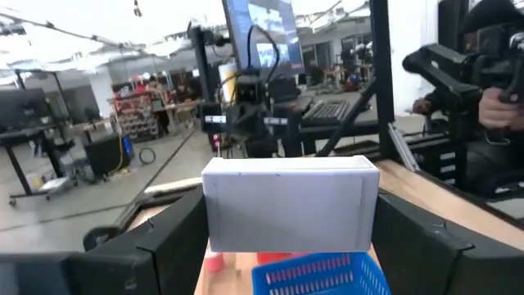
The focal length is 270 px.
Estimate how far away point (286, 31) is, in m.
1.364
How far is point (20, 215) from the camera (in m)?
3.003
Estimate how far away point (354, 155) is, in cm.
80.4
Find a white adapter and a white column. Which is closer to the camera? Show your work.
White adapter: at (290, 204), depth ≈ 9.4 cm
White column: at (101, 81), depth ≈ 443.1 cm
Depths: 9.4 < 443.1
Answer: white adapter
